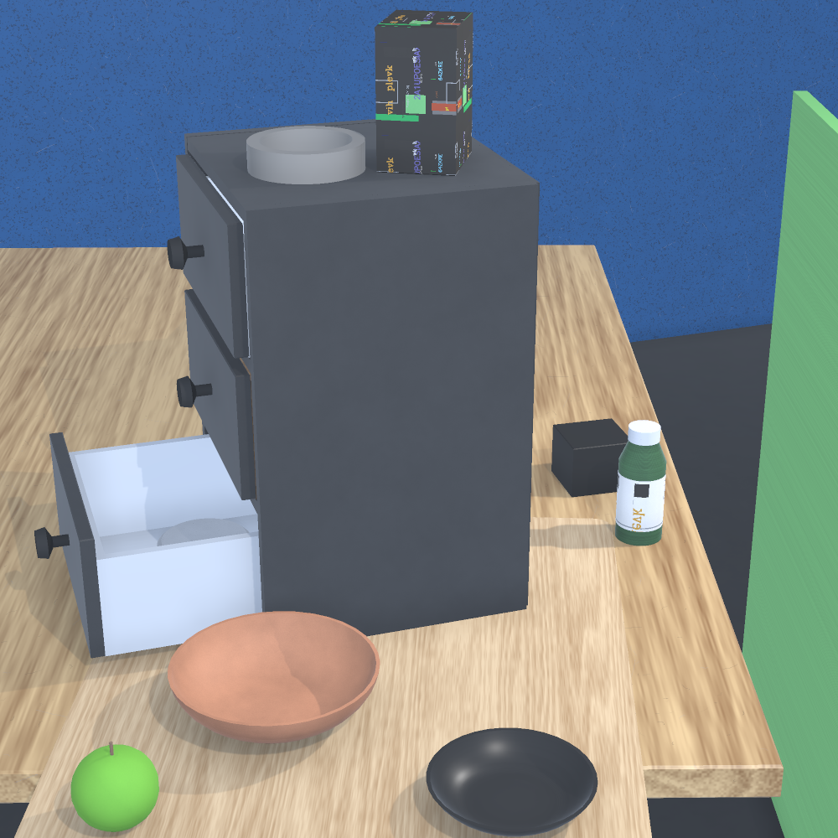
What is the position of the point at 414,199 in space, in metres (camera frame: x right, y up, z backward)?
(-0.004, 0.170, -1.240)

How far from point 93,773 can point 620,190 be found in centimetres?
319.6

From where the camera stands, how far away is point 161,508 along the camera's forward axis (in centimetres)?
152.7

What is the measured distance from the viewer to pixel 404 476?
1.33 m

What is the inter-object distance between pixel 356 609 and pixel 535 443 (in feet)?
1.45

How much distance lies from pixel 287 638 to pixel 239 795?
0.18 meters

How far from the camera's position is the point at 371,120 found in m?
1.47

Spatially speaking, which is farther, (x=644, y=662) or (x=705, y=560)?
(x=705, y=560)

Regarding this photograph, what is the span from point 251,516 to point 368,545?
241 millimetres

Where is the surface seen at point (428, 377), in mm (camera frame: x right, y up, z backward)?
(8, 34, -1303)

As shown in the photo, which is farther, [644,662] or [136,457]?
[136,457]

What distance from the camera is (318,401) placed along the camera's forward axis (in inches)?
50.42

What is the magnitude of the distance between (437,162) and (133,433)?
2.053 feet

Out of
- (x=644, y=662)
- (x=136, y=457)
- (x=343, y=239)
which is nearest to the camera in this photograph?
(x=343, y=239)

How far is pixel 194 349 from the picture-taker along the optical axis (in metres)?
1.45

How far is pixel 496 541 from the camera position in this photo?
138.5cm

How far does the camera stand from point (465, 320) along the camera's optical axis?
129.4 centimetres

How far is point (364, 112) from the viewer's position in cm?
380.4

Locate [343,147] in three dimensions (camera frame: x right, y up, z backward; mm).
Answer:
(-60, 216, -1280)

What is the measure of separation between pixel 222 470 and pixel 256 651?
255mm

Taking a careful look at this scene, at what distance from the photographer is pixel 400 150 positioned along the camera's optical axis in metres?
1.29

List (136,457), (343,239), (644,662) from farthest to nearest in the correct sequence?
1. (136,457)
2. (644,662)
3. (343,239)
